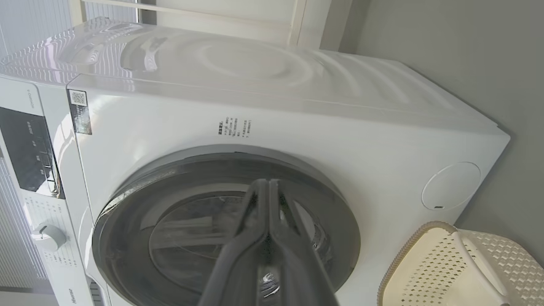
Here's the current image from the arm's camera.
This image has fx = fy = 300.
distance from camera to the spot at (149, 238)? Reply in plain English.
The spot at (149, 238) sits 532 mm from the camera.
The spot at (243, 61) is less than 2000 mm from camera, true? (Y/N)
Y.
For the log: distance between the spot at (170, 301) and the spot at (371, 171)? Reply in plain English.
The distance of the spot at (170, 301) from the spot at (371, 171) is about 481 mm.
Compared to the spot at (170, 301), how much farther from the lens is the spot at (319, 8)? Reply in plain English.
From the viewpoint, the spot at (319, 8) is farther than the spot at (170, 301) by approximately 676 mm.
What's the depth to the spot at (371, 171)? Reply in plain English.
The range from the camera to the spot at (371, 171) is 510 mm.
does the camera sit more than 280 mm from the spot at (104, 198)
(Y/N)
Y.
